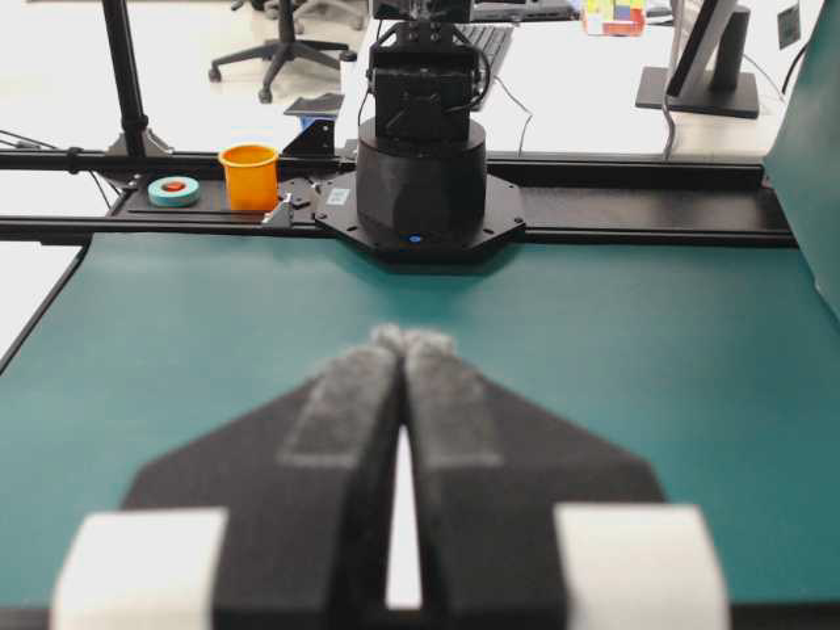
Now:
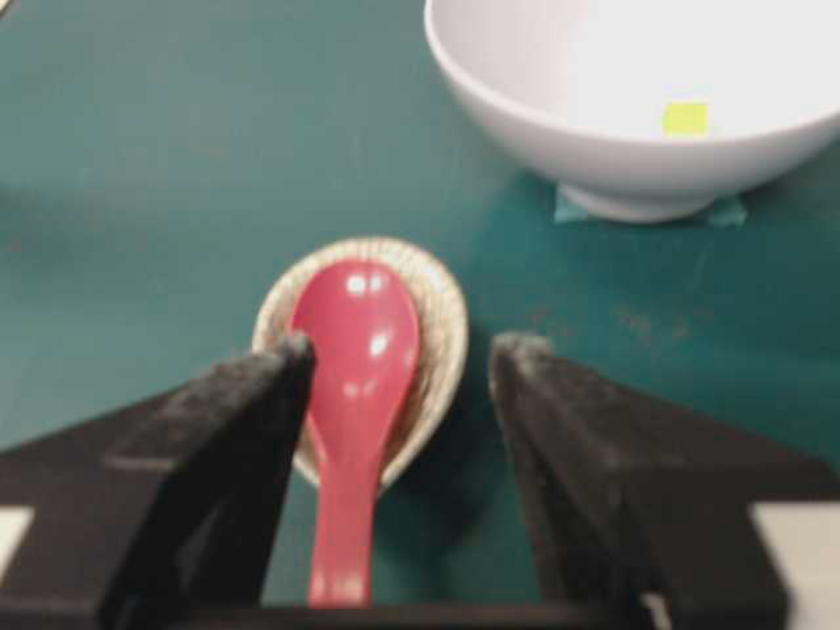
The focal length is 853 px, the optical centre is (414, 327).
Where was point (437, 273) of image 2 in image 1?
out of view
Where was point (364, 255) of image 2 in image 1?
out of view
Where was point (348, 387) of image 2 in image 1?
out of view
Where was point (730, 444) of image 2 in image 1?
on the gripper
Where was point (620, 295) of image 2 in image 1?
out of view
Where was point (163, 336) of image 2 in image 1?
out of view
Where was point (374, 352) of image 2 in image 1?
out of view
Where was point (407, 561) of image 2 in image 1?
out of view
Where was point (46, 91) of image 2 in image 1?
out of view
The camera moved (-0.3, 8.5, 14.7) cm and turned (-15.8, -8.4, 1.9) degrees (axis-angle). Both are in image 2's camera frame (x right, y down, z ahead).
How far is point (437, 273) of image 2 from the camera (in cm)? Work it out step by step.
Same point in image 1: out of view, so can't triangulate
Estimated depth: about 25.2 cm
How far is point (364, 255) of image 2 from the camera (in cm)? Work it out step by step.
Same point in image 1: out of view, so can't triangulate
Estimated depth: about 25.9 cm
